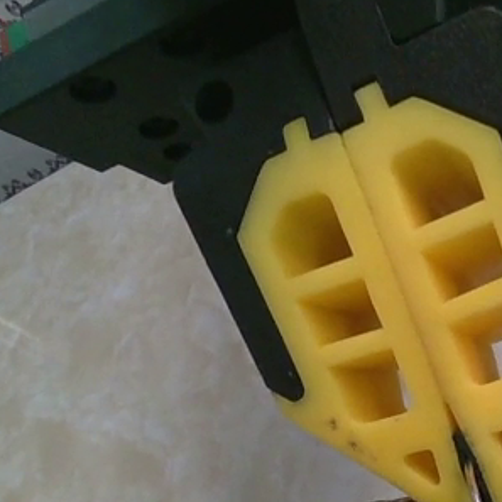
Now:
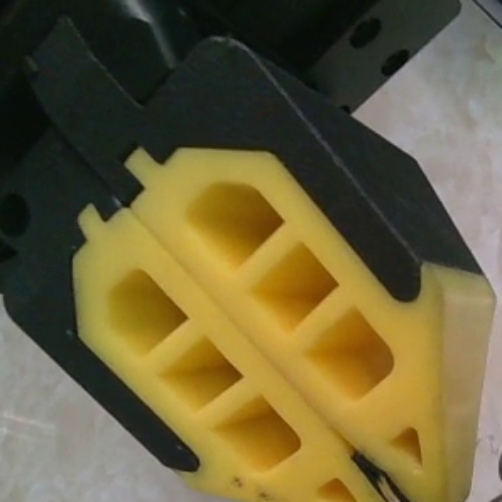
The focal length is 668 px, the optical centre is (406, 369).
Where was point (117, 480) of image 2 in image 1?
[124, 412]
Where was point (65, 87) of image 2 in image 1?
moved
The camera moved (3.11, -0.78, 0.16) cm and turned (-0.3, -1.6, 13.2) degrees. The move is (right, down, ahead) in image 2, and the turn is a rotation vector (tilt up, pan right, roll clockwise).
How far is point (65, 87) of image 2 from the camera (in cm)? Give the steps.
Match in image 1: it moved, so can't triangulate
Estimated depth ≈ 8.2 cm
